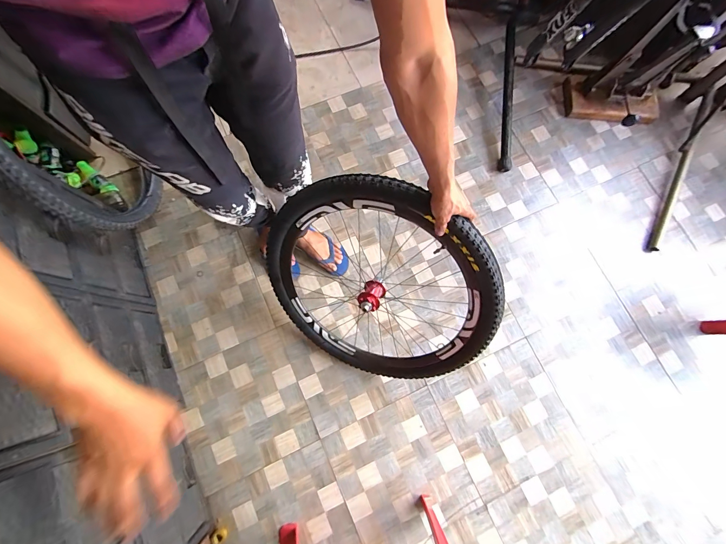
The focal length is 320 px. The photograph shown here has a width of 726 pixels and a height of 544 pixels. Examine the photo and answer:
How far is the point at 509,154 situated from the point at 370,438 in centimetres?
118.3

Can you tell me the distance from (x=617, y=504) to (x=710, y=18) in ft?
5.066

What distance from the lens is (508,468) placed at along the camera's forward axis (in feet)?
3.403

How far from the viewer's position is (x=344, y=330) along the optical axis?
44.00 inches

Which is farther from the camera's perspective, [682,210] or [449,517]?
[682,210]

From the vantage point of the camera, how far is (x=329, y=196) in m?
0.740

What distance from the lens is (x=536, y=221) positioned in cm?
124.5

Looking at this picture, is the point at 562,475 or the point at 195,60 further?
the point at 562,475

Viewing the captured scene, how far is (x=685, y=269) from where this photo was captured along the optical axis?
1210mm

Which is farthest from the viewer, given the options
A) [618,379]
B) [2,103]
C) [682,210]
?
[682,210]

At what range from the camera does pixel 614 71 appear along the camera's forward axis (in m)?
1.198

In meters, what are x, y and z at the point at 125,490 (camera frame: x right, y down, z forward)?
(-0.282, 0.260, 0.378)

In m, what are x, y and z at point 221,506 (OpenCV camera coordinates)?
(-0.445, 0.735, 0.999)

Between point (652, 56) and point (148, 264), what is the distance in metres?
2.057

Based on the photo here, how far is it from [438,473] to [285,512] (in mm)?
501

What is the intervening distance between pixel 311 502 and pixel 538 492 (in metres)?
0.729

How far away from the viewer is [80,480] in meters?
0.369

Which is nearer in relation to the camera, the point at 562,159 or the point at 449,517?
the point at 449,517

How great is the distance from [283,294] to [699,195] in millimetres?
1678

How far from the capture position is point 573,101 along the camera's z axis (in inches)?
53.02

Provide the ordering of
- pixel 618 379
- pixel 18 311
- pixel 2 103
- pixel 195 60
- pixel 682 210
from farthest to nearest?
pixel 682 210, pixel 618 379, pixel 2 103, pixel 195 60, pixel 18 311

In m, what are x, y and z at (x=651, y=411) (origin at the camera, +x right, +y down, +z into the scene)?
(0.968, 0.471, 1.075)

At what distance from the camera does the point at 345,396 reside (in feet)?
3.559
